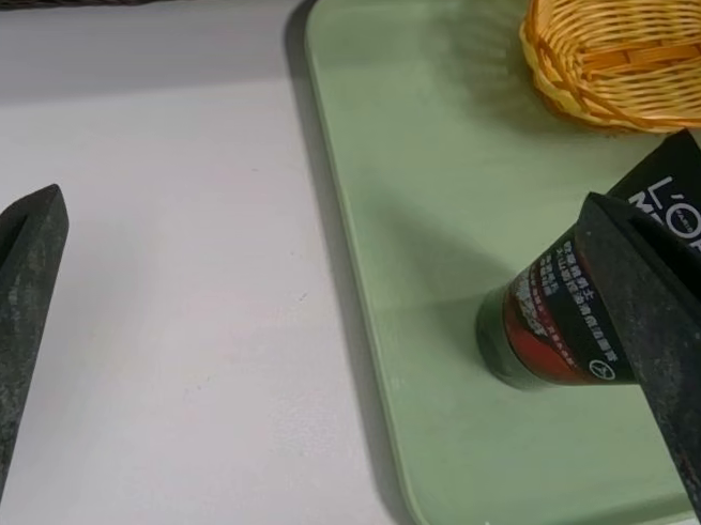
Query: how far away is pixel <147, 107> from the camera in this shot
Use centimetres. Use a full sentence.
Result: The depth of pixel <147, 107> is 30.4 cm.
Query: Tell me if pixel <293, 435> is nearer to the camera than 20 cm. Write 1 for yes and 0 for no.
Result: 0
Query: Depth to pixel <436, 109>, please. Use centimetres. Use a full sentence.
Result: The camera sees pixel <436, 109> at a depth of 34.4 cm.
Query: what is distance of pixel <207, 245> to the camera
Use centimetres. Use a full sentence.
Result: From the viewpoint of this photo, pixel <207, 245> is 29.3 cm away.
